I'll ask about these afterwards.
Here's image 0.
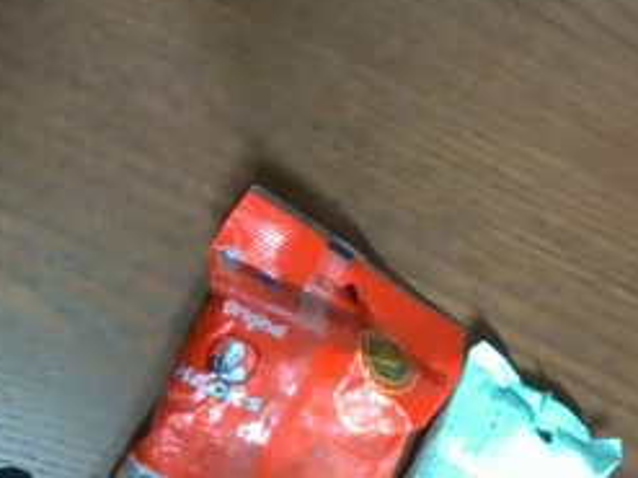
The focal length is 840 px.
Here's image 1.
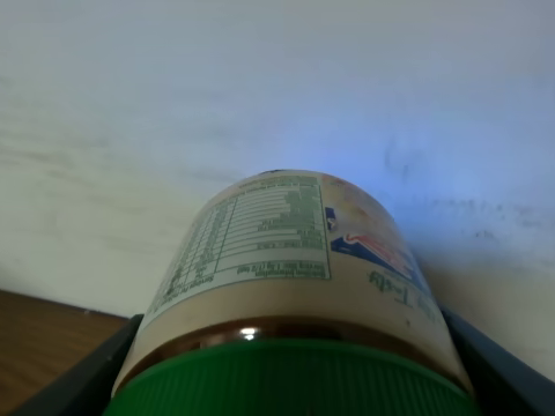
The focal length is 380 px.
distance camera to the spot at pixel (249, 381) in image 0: 0.306 m
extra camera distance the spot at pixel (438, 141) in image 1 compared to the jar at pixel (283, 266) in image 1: 0.065 m
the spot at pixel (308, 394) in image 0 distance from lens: 0.311 m
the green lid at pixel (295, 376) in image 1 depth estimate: 0.052 m
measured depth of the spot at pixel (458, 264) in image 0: 0.360 m
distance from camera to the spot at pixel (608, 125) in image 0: 0.375 m
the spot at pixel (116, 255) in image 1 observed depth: 0.234 m
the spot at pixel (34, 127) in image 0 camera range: 0.324 m
